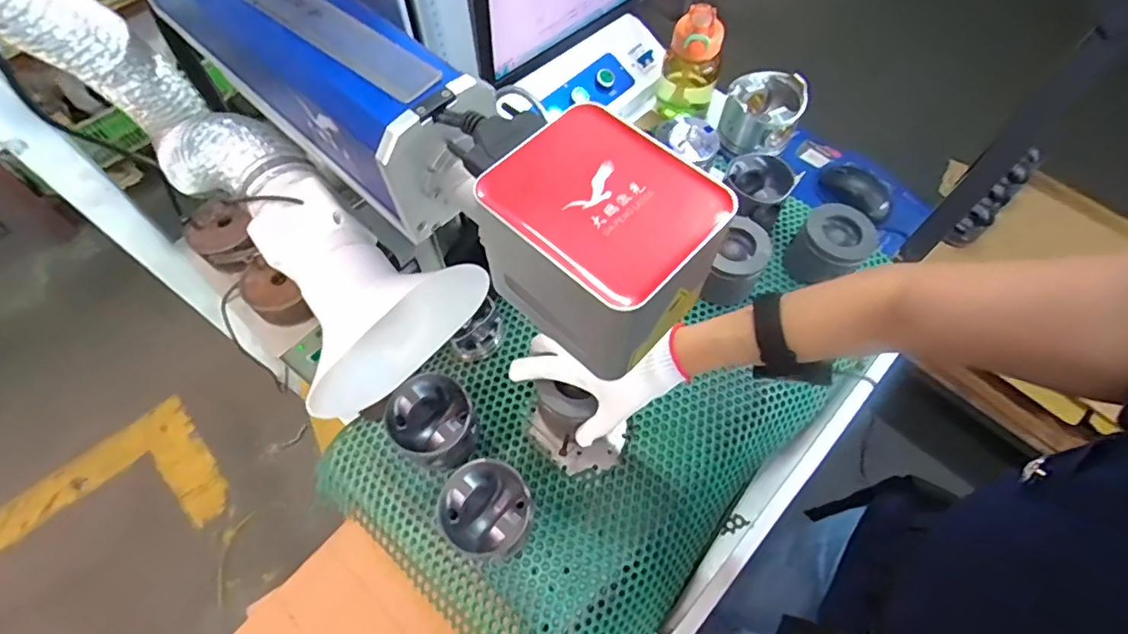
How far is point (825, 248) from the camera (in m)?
0.700
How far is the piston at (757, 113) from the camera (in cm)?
84.7
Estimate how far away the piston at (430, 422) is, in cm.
61.1
